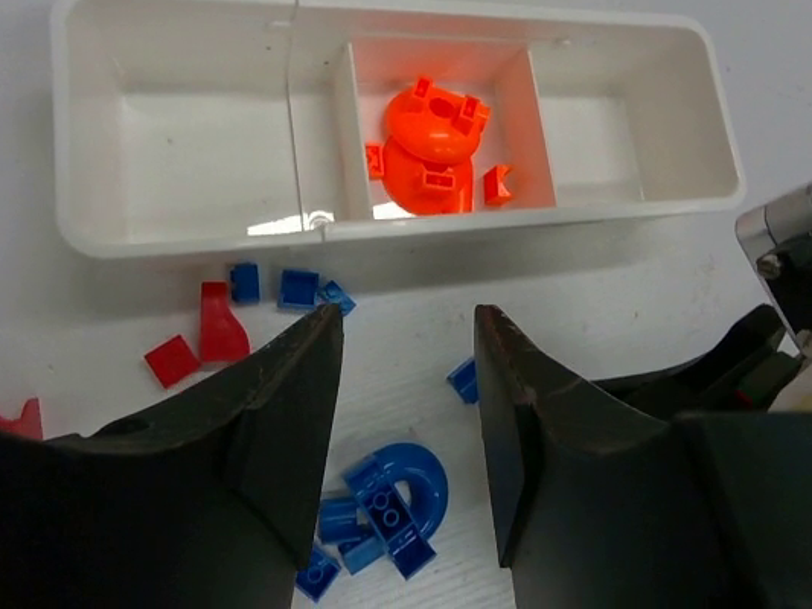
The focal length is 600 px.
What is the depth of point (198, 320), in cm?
24.9
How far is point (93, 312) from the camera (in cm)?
23.8
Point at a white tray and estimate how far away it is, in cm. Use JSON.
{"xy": [217, 114], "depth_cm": 26.8}
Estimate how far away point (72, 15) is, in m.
0.203
